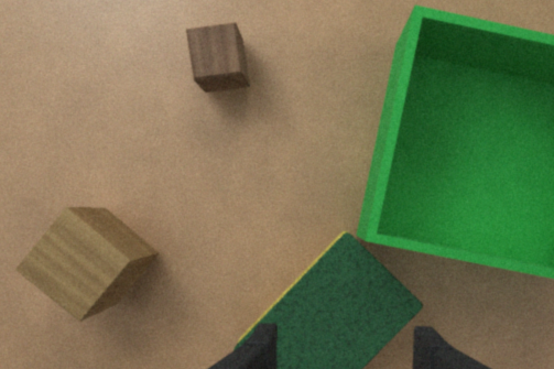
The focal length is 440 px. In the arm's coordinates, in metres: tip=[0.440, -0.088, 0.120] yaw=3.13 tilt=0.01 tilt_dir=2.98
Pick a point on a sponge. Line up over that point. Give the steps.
Sponge: at (334, 323)
Spot straight below the gripper: (333, 299)
Offset right in the picture ≈ 0.001 m
Offset up in the picture ≈ -0.015 m
Picture right, in the arm's axes = (cos(yaw), sin(yaw)) = (cos(3.13), sin(3.13)) = (-1.000, 0.012)
Picture up, in the arm's axes = (-sin(yaw), cos(yaw)) = (-0.012, -1.000)
Move = offset right * picture right + offset up * picture up = 0.001 * (-1.000, 0.012) + (-0.015) * (-0.012, -1.000) = (-0.001, 0.015) m
Target = tip + move = (0.440, -0.088) + (-0.001, 0.015) = (0.439, -0.073) m
Distance to move = sqrt((-0.001)^2 + 0.015^2) = 0.015 m
Lined up already (within 0.02 m)? 0.015 < 0.02, so yes
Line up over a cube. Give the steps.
Cube: at (87, 260)
Spot straight below the gripper: (333, 299)
Offset right in the picture ≈ -0.143 m
Offset up in the picture ≈ 0.023 m
Picture right, in the arm's axes = (cos(yaw), sin(yaw)) = (cos(3.13), sin(3.13)) = (-1.000, 0.012)
Picture up, in the arm's axes = (-sin(yaw), cos(yaw)) = (-0.012, -1.000)
Move = offset right * picture right + offset up * picture up = -0.143 * (-1.000, 0.012) + 0.023 * (-0.012, -1.000) = (0.143, -0.025) m
Target = tip + move = (0.440, -0.088) + (0.143, -0.025) = (0.583, -0.113) m
Distance to move = sqrt(0.143^2 + (-0.025)^2) = 0.145 m
Lined up already (within 0.02 m)? 0.145 >= 0.02, so no
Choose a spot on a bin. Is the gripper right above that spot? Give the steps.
Bin: at (506, 145)
Spot straight below the gripper: (333, 299)
Offset right in the picture ≈ 0.114 m
Offset up in the picture ≈ 0.101 m
Picture right, in the arm's axes = (cos(yaw), sin(yaw)) = (cos(3.13), sin(3.13)) = (-1.000, 0.012)
Picture up, in the arm's axes = (-sin(yaw), cos(yaw)) = (-0.012, -1.000)
Move = offset right * picture right + offset up * picture up = 0.114 * (-1.000, 0.012) + 0.101 * (-0.012, -1.000) = (-0.115, -0.100) m
Target = tip + move = (0.440, -0.088) + (-0.115, -0.100) = (0.325, -0.188) m
Distance to move = sqrt((-0.115)^2 + (-0.100)^2) = 0.152 m
Lined up (within 0.02 m)? 0.152 >= 0.02, so no
